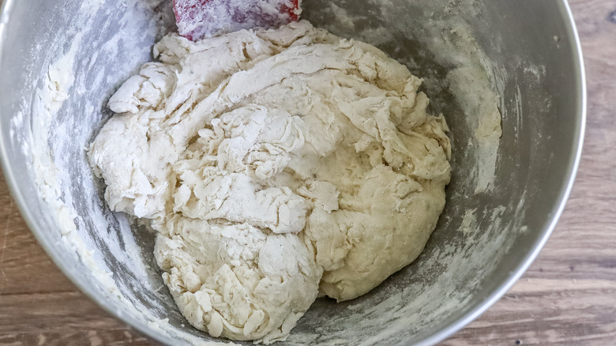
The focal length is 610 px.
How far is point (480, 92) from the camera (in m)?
0.294
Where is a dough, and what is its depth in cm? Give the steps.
Location: (275, 173)
Edges: (92, 163), (448, 179)
Size in pixels = sqrt((448 - 92)^2 + (179 - 163)^2) = 356 px
Real size ≈ 17.5 cm
Depth = focal length * real size / size in pixels = 610 * 17.5 / 356 = 30.0 cm
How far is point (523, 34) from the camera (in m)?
0.262
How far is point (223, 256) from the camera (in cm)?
28.0
